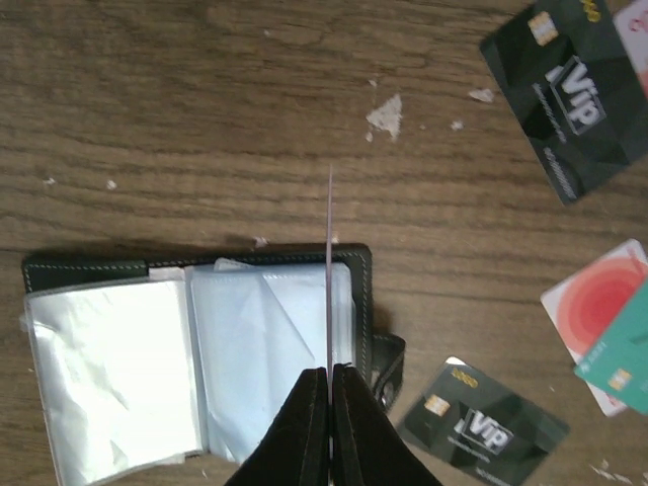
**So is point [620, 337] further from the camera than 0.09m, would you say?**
yes

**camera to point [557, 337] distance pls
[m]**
0.201m

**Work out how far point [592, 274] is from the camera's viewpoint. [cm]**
19.4cm

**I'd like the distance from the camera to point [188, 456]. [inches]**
7.7in

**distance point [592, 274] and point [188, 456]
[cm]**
22.0cm

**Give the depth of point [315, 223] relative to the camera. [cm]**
18.0cm

